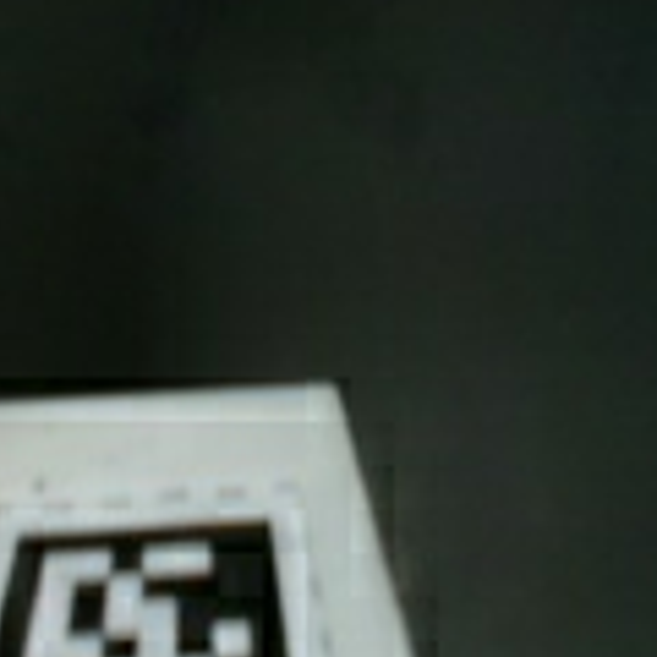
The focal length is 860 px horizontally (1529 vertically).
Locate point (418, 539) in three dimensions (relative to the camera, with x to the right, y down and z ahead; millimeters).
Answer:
(15, 20, 144)

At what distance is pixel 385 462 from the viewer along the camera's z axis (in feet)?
0.462

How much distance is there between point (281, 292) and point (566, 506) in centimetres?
5.2

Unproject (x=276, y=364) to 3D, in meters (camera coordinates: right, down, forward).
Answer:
(-0.008, 0.003, 0.135)

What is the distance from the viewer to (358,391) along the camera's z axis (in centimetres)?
13.8

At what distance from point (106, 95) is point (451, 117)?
51 millimetres

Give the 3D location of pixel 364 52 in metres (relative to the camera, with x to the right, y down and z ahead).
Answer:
(0.005, -0.023, 0.128)

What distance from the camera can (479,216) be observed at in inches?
5.35

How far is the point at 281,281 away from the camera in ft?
0.434

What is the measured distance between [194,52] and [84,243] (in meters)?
0.023

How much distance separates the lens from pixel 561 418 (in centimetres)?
14.4

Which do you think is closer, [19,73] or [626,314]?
[19,73]

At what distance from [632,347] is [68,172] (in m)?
0.089

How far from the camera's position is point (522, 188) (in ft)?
0.447

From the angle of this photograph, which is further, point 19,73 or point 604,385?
point 604,385

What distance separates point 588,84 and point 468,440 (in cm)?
3.5

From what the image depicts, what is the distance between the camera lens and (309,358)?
0.444 feet

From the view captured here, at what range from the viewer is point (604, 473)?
14.8 centimetres

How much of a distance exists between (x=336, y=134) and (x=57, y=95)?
0.134 ft

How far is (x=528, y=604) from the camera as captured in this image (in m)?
0.150
